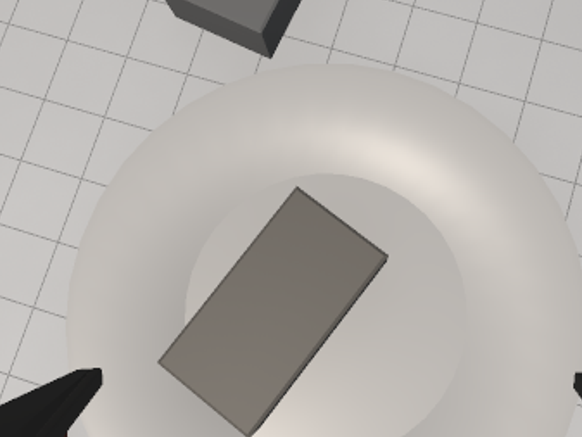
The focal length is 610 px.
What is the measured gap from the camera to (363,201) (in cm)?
23.1

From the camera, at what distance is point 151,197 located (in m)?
0.233

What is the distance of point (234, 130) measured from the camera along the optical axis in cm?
23.4

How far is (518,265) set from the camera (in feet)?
0.700

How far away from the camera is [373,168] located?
231mm

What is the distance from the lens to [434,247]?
0.739 feet

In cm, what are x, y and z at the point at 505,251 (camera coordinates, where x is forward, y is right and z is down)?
(21.5, 7.7, 1.2)

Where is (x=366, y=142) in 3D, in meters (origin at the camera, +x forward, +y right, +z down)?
(0.229, 0.029, -0.029)

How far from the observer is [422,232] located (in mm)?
227

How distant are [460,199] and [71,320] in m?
0.147

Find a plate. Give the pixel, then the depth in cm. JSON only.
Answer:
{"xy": [396, 375], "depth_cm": 22.0}

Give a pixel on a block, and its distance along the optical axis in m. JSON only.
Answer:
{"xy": [273, 311], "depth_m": 0.201}

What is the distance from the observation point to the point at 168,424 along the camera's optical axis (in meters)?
0.221
